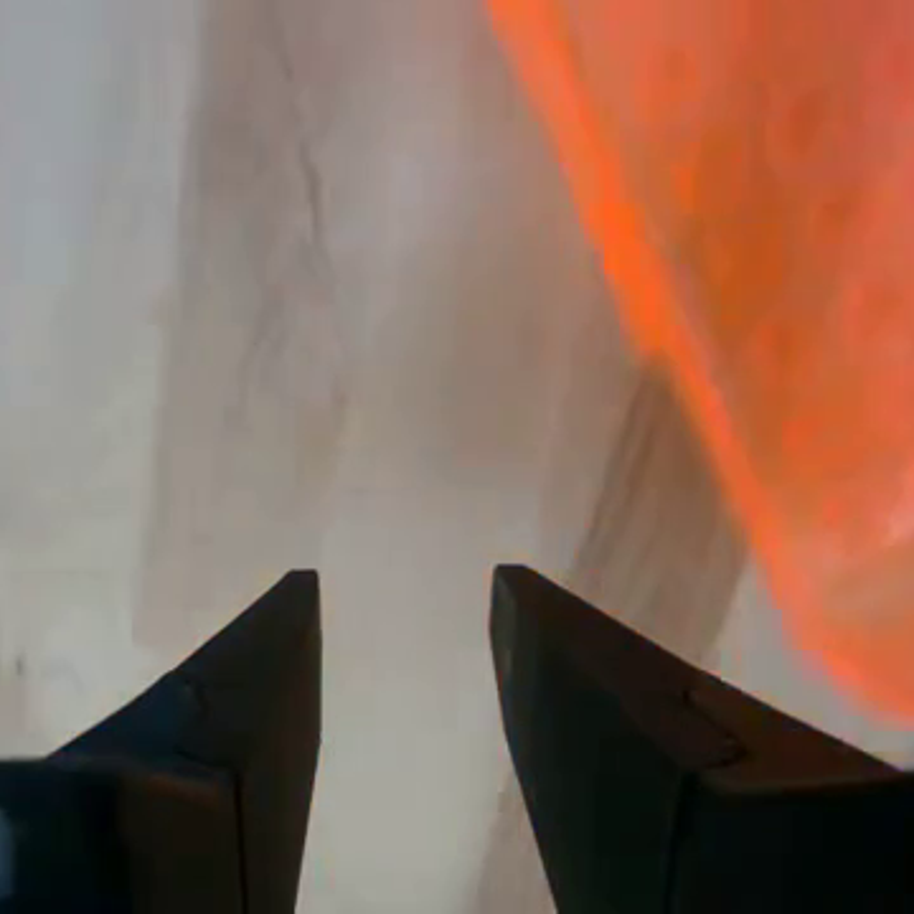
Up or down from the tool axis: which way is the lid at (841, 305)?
Up.
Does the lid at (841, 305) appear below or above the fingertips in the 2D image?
Above.
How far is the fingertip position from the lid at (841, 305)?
0.108 metres.
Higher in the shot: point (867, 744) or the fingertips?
The fingertips.
